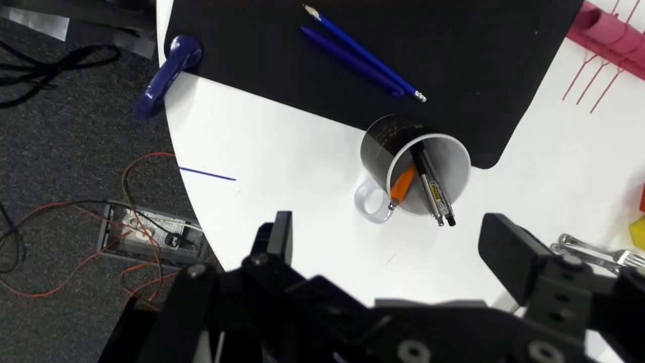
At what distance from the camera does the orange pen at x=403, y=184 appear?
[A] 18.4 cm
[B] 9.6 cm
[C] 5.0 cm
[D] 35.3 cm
D
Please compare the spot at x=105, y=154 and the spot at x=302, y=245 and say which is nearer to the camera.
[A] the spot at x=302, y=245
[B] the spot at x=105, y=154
A
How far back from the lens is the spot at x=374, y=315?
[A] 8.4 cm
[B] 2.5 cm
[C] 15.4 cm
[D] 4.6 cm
A
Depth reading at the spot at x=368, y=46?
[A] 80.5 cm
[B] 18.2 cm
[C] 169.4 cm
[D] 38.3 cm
D
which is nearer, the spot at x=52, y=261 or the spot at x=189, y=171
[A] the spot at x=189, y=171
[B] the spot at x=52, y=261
A
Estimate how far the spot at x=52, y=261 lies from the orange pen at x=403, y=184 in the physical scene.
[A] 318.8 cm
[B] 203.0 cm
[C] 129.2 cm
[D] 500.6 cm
C
